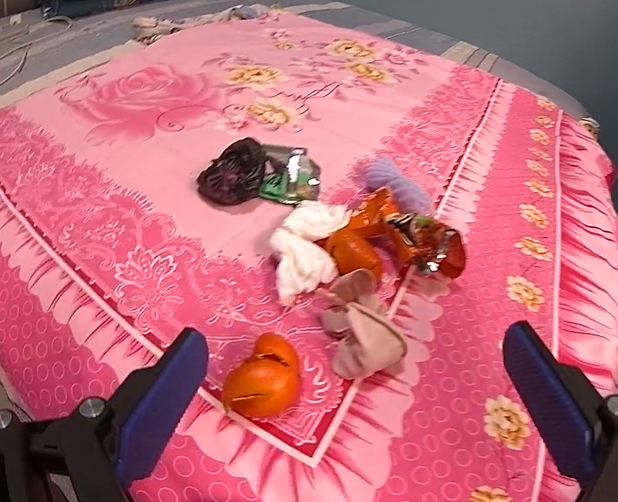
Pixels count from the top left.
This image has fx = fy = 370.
Input: Give the pixel coordinates of a silver-green wrapper.
Output: column 292, row 175
Input: Could you estimate how far the beige crumpled wad at pixel column 364, row 337 is from the camera? (in mm)
Output: Approx. 266 mm
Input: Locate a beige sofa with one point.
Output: I'd need a view that shows the beige sofa, and this one doesn't.
Input: distance from camera to the orange peel at pixel column 262, row 383? (in mm)
Output: Approx. 233 mm
Input: Let me know whether point column 183, row 357 is farther from the camera than 200 mm. Yes or no?
Output: No
Input: Distance of point column 366, row 29 from the lens? (in mm)
Output: Approx. 1192 mm
